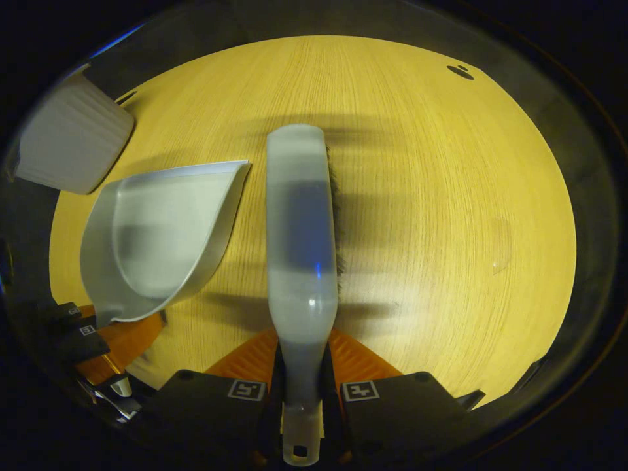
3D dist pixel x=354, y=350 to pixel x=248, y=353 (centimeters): 6
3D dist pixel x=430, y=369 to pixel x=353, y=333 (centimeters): 9
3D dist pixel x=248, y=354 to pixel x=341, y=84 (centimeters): 24
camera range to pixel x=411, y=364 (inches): 5
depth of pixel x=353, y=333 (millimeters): 125
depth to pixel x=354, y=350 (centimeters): 10
